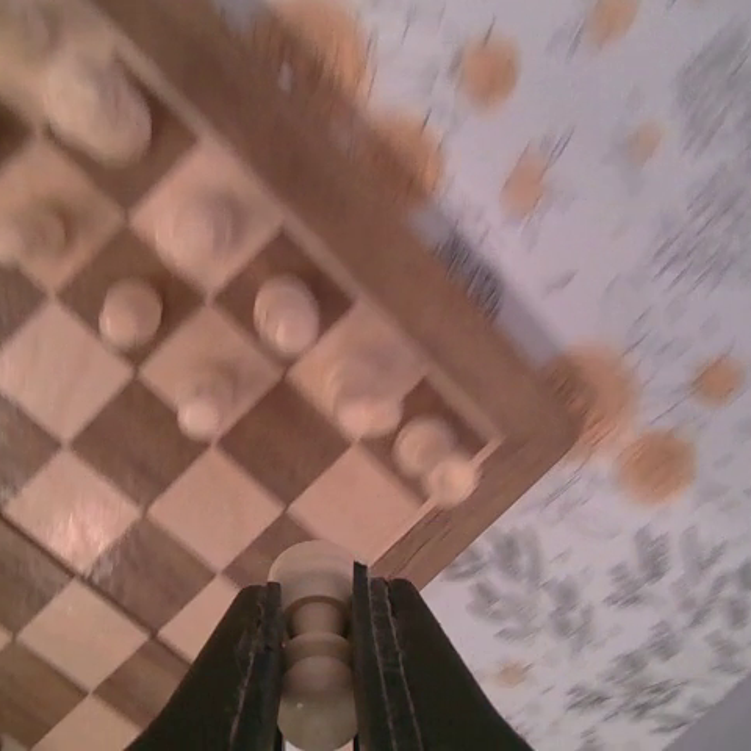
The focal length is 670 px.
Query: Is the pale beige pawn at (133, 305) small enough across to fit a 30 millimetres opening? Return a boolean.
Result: true
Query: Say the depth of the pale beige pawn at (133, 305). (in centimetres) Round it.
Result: 18
